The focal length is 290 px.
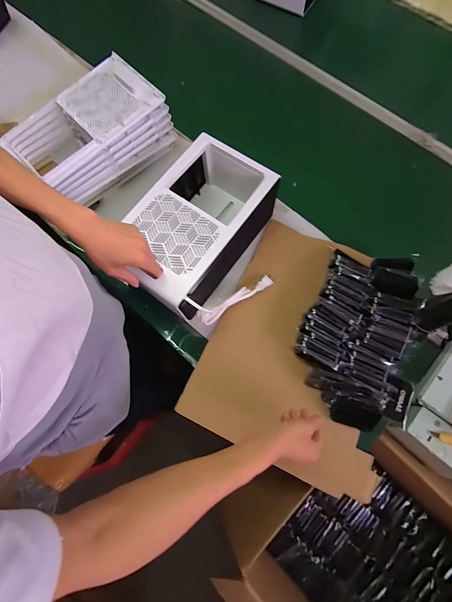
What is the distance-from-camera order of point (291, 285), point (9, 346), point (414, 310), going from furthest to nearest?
point (291, 285)
point (414, 310)
point (9, 346)

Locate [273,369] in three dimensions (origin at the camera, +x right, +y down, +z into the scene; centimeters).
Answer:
(10.8, 15.4, 64.3)

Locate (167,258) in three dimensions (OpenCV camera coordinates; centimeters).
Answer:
(-11.3, -8.2, 55.0)

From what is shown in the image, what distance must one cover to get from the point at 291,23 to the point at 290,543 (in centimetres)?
191.7

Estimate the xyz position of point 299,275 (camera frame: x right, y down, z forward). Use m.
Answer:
(0.175, -0.060, 0.682)

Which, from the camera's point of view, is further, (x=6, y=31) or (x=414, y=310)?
(x=6, y=31)

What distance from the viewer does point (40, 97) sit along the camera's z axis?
0.943 meters

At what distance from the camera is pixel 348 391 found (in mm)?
550

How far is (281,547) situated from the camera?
30.43 inches

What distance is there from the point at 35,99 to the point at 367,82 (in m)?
1.284

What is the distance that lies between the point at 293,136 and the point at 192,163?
2.067 feet

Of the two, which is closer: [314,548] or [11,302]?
[11,302]

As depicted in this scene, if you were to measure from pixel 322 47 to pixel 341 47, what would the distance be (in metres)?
0.084

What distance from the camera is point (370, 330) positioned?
57.8 cm

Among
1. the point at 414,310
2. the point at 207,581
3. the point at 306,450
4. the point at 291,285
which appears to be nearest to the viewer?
the point at 306,450

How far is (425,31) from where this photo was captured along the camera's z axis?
3.282 feet

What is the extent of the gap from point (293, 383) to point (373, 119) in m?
0.802

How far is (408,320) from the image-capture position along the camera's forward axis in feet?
1.906

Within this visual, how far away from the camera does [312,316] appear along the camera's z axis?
591mm

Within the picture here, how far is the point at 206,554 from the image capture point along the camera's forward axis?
1339mm

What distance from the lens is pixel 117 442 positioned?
3.759 feet

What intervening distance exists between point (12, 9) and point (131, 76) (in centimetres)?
73.2
